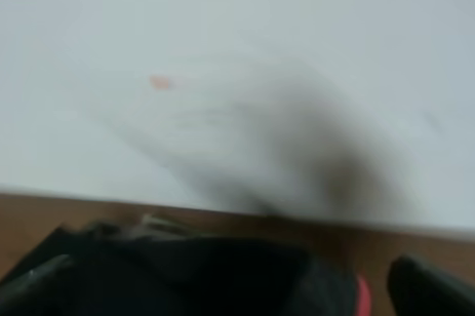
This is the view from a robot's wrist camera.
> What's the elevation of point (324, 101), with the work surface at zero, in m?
Its height is 0.152 meters.
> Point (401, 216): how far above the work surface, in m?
Its height is 0.030 meters.
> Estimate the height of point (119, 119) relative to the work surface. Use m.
Its height is 0.123 meters.
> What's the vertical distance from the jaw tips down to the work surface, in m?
I'd estimate 0.208 meters.
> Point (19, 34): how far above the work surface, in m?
It's 0.203 meters up.
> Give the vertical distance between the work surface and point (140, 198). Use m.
It's 0.000 meters up.
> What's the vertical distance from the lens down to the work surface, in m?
The camera is at 0.300 meters.
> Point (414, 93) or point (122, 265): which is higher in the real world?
It's point (414, 93).
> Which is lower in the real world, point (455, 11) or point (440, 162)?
Point (440, 162) is lower.
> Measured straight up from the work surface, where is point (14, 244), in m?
Its height is 0.000 meters.
